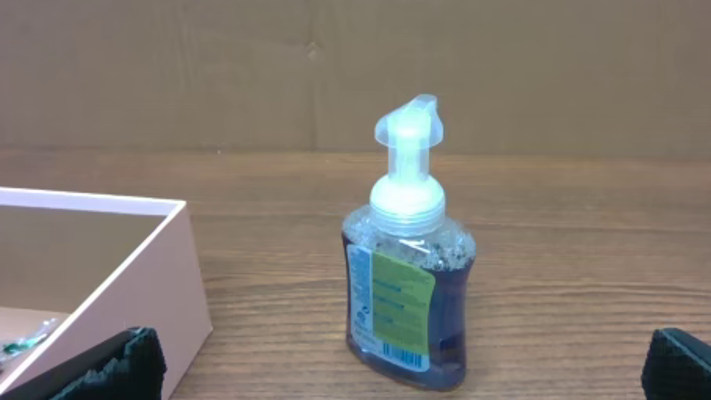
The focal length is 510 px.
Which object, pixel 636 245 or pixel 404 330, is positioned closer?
pixel 404 330

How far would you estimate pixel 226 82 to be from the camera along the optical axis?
611 mm

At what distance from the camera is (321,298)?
0.396 m

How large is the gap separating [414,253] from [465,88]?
0.361 meters

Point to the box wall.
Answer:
[104, 283]

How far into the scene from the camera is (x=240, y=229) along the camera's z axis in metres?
0.488

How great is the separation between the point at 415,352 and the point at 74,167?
50.1cm

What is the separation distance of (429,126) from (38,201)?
0.256 meters

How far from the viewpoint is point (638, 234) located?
454mm

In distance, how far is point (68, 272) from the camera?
1.201 feet

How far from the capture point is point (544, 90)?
575mm

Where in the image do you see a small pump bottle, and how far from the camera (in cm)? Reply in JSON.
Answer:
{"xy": [409, 276], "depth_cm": 27.9}

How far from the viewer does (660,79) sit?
1.814ft

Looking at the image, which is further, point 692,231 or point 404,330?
point 692,231

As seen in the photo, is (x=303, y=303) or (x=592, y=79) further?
(x=592, y=79)

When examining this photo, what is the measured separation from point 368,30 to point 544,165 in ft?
0.849

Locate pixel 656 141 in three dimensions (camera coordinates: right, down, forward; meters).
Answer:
(0.370, -0.070, 0.591)

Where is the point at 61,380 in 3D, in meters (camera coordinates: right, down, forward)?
(-0.042, 0.026, 0.077)

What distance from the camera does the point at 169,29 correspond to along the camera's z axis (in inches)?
23.08
